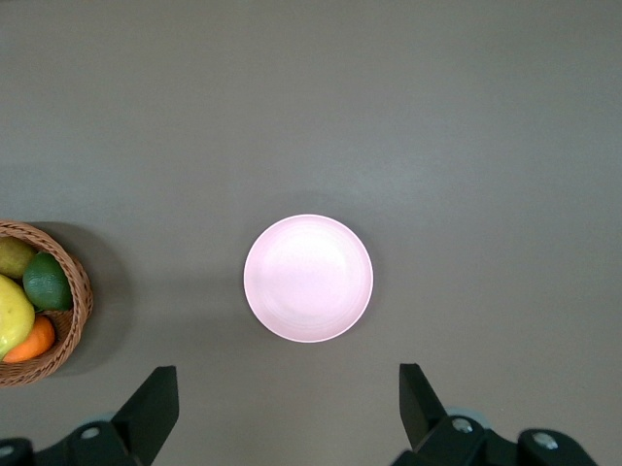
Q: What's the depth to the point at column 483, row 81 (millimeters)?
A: Somewhere near 578 millimeters.
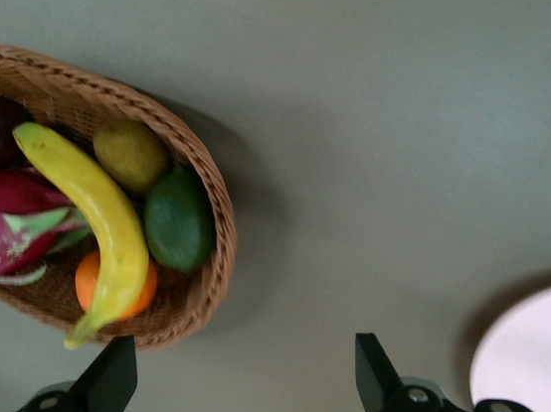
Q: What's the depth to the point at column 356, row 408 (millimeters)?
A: Somewhere near 406 millimeters.
